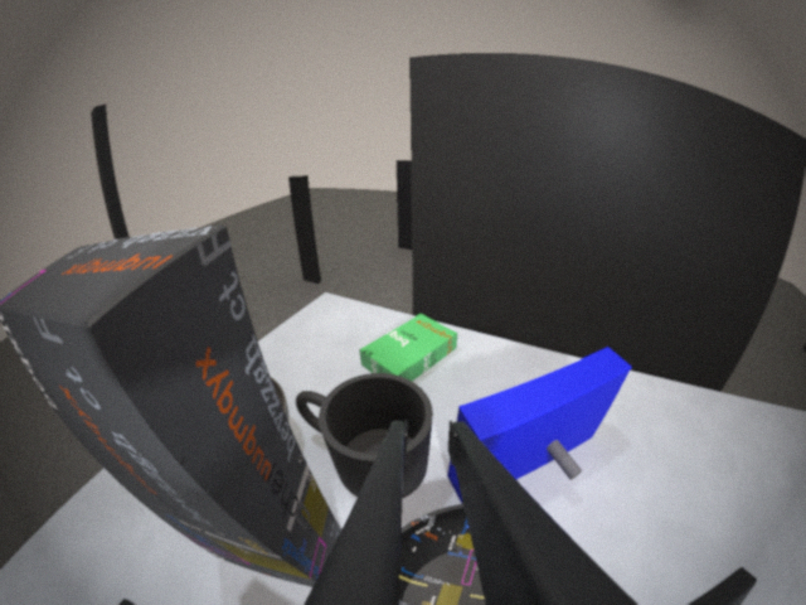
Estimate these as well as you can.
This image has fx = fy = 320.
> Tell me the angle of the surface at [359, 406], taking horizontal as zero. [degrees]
89°
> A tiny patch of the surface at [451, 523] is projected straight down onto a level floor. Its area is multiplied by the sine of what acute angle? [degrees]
34°
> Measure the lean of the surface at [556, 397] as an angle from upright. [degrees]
90°
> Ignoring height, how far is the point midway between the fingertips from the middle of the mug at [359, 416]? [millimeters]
64 mm
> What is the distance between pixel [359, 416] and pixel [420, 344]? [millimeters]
116 mm
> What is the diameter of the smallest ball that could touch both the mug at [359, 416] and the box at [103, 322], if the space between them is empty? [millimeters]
30 mm
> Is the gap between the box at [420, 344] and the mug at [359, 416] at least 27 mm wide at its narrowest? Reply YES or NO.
YES
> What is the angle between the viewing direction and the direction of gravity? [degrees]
59°
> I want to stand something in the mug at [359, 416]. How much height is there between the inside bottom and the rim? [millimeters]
64 mm
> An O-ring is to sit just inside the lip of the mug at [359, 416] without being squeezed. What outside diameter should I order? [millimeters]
68 mm
